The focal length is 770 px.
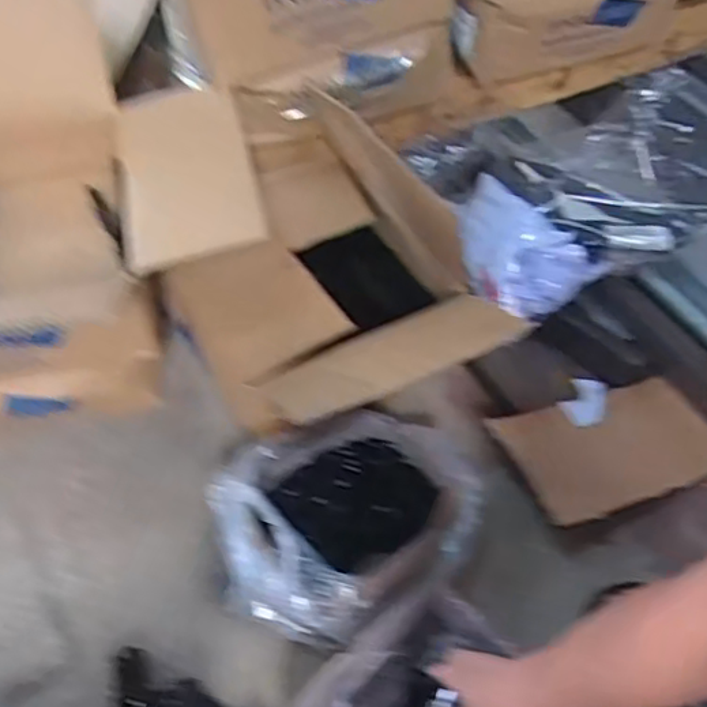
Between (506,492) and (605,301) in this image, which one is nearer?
(506,492)

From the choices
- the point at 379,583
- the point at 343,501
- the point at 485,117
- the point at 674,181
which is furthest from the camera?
the point at 485,117

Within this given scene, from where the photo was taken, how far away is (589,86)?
1.203m

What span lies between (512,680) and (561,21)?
0.848 m

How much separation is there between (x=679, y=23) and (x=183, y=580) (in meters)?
1.077

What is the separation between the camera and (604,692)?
1.663 feet

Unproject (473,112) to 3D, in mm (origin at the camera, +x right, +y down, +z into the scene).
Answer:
(178, -355, 1138)

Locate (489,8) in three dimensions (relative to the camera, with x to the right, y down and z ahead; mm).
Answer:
(176, -441, 991)

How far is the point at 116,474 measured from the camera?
0.914 m

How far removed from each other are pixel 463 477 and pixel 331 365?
199 mm

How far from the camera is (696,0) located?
1.167 m

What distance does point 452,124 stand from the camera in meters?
1.135

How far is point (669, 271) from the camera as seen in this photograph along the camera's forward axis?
3.194 ft

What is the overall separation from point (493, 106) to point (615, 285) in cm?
34.3

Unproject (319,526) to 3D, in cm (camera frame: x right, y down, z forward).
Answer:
(-3.5, 18.3, 81.4)

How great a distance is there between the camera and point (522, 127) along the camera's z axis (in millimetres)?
1128

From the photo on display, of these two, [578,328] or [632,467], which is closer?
[632,467]

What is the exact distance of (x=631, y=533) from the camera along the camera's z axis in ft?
2.767

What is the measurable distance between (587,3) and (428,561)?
0.765 metres

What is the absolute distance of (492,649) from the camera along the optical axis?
0.681 m

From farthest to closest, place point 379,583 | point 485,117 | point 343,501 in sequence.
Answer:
point 485,117 → point 343,501 → point 379,583

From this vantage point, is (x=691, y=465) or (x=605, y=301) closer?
(x=691, y=465)

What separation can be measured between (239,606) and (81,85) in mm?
592
